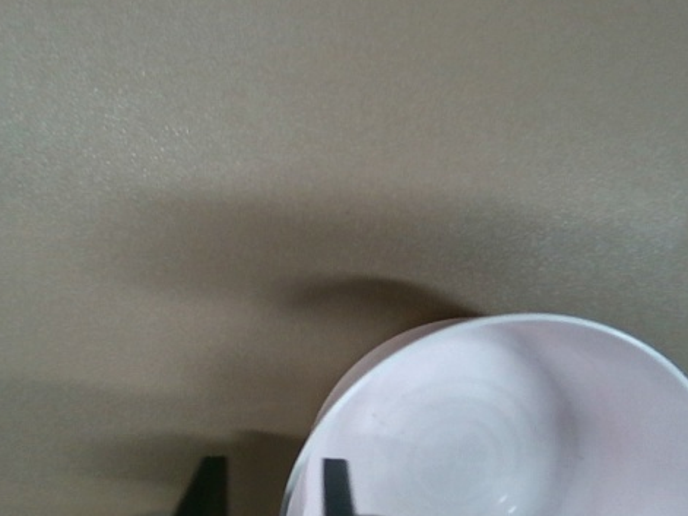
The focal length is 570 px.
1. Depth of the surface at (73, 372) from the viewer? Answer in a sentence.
From the viewpoint of this photo, the surface at (73, 372) is 164 millimeters away.
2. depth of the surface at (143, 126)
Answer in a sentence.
From the viewpoint of this photo, the surface at (143, 126) is 160 millimeters away.
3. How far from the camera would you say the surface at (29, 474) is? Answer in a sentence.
The scene depth at the surface at (29, 474) is 165 millimeters.
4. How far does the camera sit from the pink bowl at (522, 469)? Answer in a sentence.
The range from the camera to the pink bowl at (522, 469) is 185 millimeters.
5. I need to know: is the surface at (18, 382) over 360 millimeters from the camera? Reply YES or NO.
NO.
